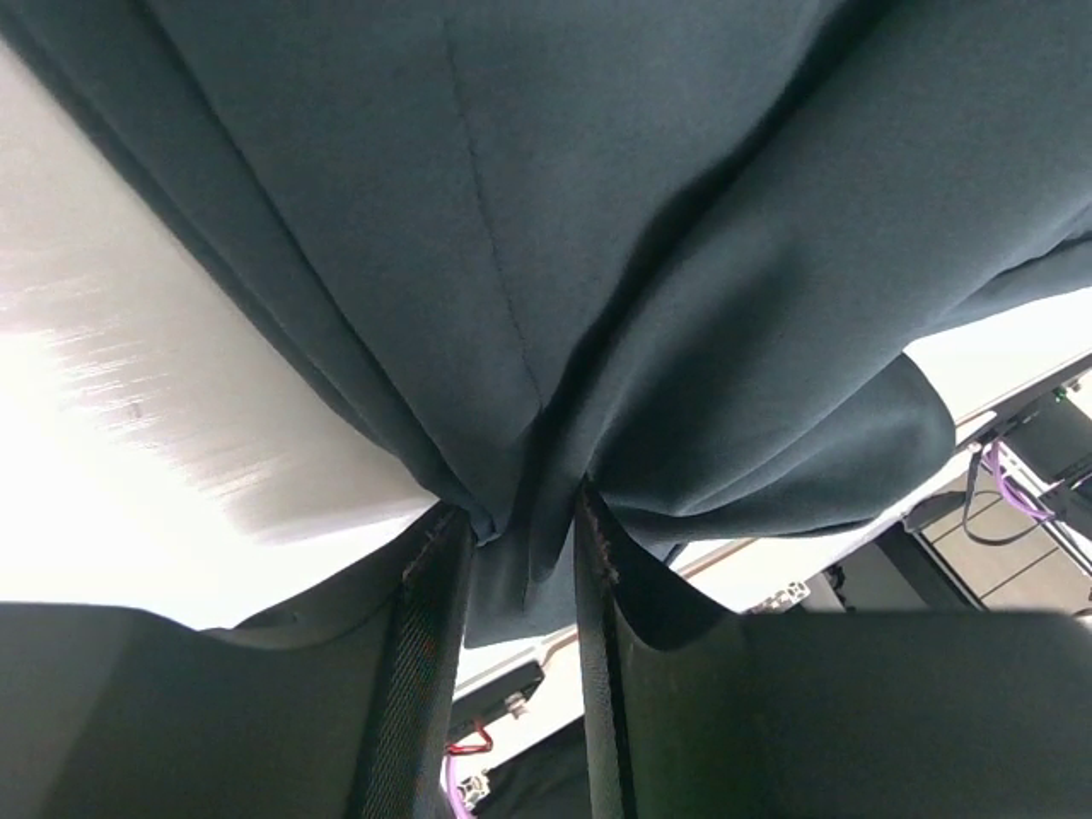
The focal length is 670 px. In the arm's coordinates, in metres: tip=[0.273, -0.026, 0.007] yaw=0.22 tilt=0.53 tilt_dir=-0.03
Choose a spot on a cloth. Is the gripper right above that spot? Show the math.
Cloth: at (635, 246)
Spot straight below the gripper: (518, 490)
Gap right in the image ≈ 0.024 m
Gap up in the image ≈ 0.061 m
Image right, in the arm's axes = (cos(yaw), sin(yaw)) = (cos(0.22), sin(0.22)) = (0.976, 0.218)
Image up, in the arm's axes = (-sin(yaw), cos(yaw)) = (-0.218, 0.976)
Move = gap right · image right + gap up · image up = 0.024 · (0.976, 0.218) + 0.061 · (-0.218, 0.976) = (0.010, 0.065) m
Target = tip + move = (0.273, -0.026) + (0.010, 0.065) = (0.283, 0.039) m
Length of the move = √(0.010² + 0.065²) = 0.066 m
Lined up (within 0.02 m)? 0.066 ≥ 0.02, so no
